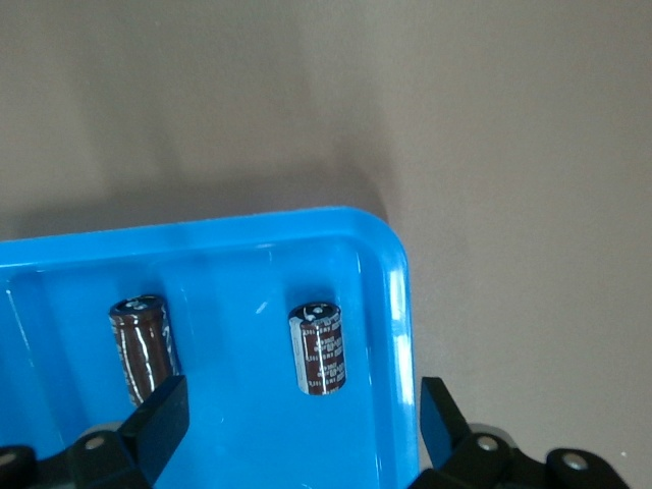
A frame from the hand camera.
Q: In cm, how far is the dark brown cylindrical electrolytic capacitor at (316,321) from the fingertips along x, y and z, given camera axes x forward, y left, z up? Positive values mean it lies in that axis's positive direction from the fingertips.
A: (4.9, -0.3, 2.3)
